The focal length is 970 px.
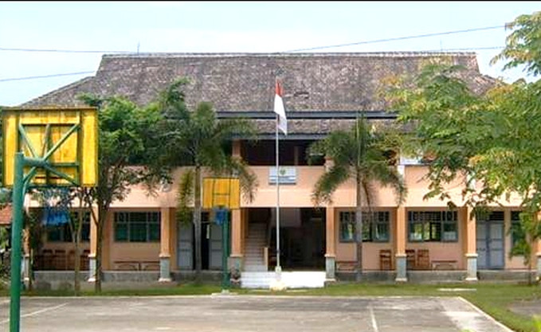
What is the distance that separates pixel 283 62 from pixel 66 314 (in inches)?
897

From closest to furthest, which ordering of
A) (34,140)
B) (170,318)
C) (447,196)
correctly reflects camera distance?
1. (34,140)
2. (170,318)
3. (447,196)

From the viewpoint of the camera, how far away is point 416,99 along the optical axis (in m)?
26.0

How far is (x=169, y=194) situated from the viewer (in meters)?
39.1

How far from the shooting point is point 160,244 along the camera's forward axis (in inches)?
1590

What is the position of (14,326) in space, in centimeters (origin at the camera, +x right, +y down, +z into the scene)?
(-332, 208, 1257)

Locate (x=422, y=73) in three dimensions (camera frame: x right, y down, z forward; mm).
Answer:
(4225, -2566, 26859)

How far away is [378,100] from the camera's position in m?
39.8

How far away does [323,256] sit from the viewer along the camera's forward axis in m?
44.0

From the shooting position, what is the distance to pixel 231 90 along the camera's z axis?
41438 millimetres

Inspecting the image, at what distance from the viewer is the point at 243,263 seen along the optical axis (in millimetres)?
39938

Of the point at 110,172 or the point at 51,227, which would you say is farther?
the point at 51,227

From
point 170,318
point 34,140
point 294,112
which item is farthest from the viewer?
point 294,112

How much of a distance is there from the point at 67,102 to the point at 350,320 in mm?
22524

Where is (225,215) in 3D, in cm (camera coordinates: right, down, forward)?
(-164, 178, 3491)

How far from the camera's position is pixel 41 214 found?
3741 cm

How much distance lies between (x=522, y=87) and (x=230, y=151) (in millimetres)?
17268

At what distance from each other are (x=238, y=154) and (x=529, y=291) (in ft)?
42.4

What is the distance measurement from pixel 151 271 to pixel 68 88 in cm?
900

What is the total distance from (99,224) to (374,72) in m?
15.0

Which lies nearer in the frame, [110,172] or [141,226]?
[110,172]

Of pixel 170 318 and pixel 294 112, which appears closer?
pixel 170 318

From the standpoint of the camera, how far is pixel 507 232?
39625 millimetres
